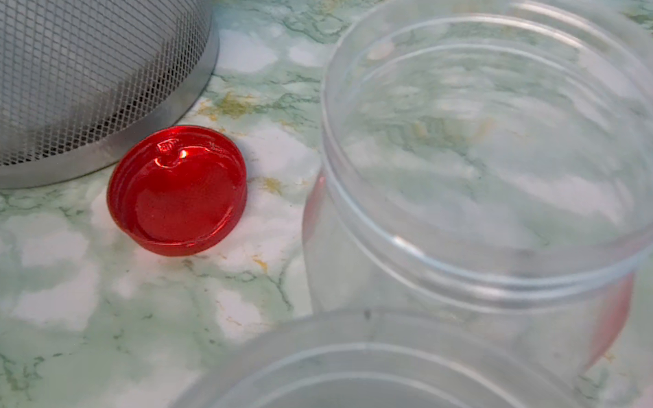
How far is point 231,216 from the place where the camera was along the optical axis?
0.699 ft

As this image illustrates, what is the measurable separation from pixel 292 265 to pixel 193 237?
4.8cm

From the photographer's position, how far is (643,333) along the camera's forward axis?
0.190 metres

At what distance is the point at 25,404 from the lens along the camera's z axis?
17.6 centimetres

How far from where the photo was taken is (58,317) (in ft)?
0.642

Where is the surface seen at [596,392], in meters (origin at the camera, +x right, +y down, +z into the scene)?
(0.102, 0.067, 0.177)

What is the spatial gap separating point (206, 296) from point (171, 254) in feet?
0.084

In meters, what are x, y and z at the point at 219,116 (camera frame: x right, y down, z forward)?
(-0.061, -0.047, 0.263)

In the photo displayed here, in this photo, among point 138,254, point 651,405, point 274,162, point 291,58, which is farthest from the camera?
point 291,58

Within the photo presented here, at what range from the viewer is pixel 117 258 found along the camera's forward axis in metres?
0.211

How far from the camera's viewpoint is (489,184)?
23.2 cm

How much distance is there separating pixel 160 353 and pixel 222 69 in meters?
0.168

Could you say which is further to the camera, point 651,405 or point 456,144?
point 456,144

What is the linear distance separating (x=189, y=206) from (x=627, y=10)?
12.07 inches

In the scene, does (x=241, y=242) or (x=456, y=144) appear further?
(x=456, y=144)

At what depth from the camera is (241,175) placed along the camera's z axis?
224 mm

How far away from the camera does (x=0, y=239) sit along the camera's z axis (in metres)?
0.217

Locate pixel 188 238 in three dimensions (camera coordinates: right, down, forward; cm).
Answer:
(-6.4, 1.5, 21.2)

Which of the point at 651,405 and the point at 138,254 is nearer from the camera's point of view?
the point at 651,405

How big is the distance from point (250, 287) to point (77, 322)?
76mm

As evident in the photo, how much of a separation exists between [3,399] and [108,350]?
1.66 inches

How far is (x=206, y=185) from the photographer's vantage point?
0.748 ft

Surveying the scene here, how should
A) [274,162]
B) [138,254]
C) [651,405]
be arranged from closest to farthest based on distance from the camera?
[651,405] < [138,254] < [274,162]
